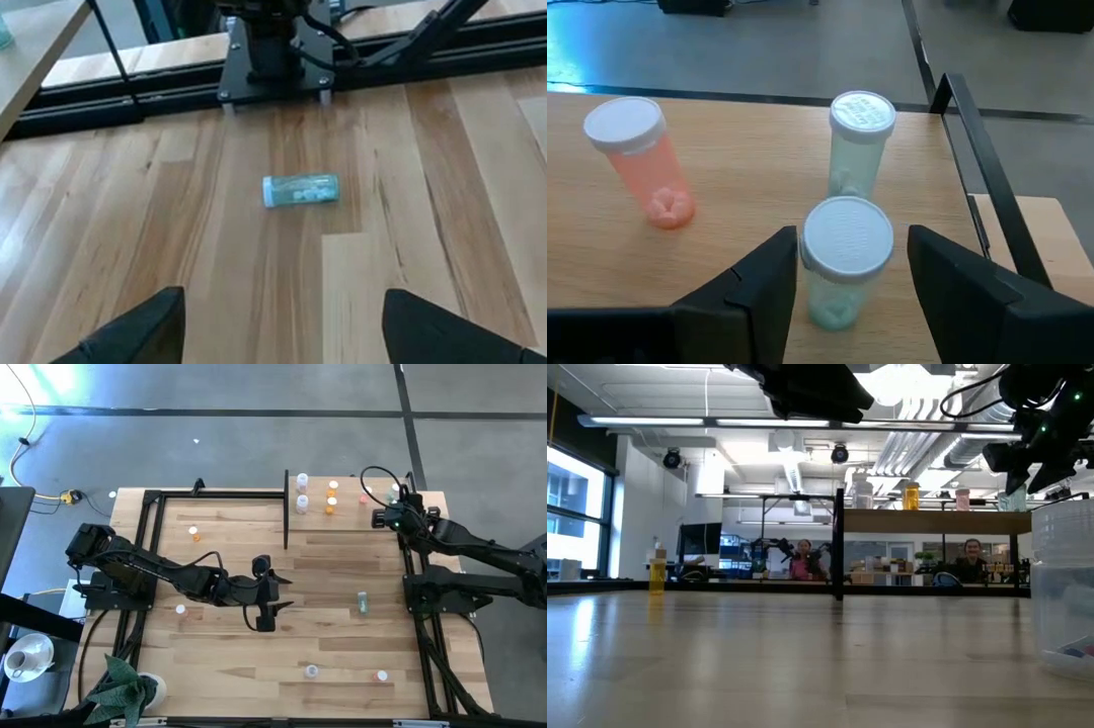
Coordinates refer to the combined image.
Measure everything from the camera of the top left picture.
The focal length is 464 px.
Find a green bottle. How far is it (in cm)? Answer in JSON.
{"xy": [300, 191], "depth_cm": 39.6}
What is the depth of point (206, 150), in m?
0.49
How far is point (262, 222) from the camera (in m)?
0.40
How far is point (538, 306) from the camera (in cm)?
29.9
